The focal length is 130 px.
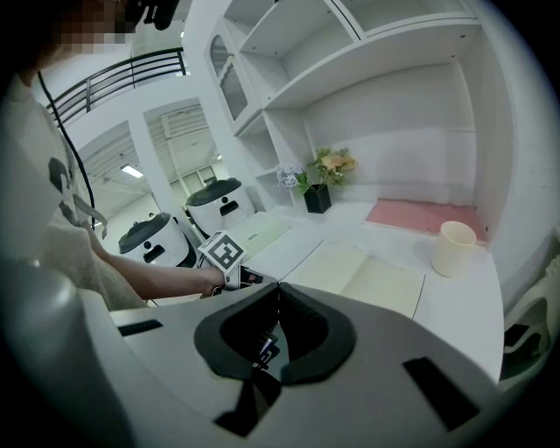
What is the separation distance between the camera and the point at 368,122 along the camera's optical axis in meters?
0.389

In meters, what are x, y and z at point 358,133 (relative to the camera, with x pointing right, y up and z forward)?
(0.316, 0.353, 0.441)

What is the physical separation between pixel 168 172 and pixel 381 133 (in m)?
4.684

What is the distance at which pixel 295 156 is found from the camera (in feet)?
1.835

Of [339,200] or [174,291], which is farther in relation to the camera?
[339,200]

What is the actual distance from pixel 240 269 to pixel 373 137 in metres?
0.629

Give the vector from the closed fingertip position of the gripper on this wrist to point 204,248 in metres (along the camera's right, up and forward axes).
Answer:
(-0.139, -0.001, 0.125)

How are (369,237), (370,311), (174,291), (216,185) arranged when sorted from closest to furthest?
1. (370,311)
2. (174,291)
3. (369,237)
4. (216,185)

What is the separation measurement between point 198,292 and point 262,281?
0.462 feet

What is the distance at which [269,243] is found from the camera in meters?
0.520

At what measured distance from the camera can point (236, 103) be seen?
50.4 cm

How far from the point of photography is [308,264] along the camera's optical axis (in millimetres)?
356

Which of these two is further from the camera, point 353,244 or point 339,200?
point 339,200

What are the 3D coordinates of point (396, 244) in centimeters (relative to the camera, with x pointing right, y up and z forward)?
(31.0, -6.6, 28.6)

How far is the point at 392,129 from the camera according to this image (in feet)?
1.120

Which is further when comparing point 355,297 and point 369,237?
point 369,237

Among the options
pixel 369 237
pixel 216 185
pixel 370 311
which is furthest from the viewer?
pixel 216 185

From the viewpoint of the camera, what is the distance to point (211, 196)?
37.76 inches

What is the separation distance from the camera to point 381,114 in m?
0.336

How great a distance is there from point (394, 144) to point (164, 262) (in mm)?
1471

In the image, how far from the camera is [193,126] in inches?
86.84

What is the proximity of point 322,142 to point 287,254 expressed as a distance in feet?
1.781

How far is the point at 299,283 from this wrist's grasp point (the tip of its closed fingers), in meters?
0.236

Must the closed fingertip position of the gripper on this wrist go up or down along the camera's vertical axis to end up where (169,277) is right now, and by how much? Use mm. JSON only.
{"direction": "down", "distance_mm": 59}

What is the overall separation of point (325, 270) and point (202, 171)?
14.635 feet

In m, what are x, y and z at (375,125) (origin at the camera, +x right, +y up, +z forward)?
(0.360, 0.359, 0.377)

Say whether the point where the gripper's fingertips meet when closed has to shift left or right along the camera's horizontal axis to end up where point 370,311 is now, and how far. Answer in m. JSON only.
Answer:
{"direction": "right", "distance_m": 0.058}
